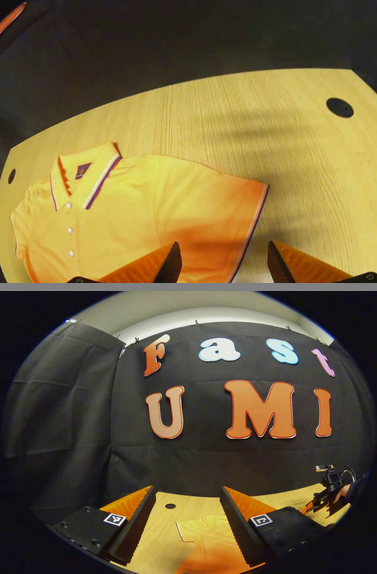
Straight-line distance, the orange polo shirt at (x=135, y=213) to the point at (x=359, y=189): 11.1 in.
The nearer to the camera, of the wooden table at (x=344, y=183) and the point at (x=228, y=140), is the wooden table at (x=344, y=183).
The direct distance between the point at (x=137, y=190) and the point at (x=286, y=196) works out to 7.1 in.
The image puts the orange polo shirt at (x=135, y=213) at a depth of 8.3 in.
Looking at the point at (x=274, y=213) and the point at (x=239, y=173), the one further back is the point at (x=239, y=173).
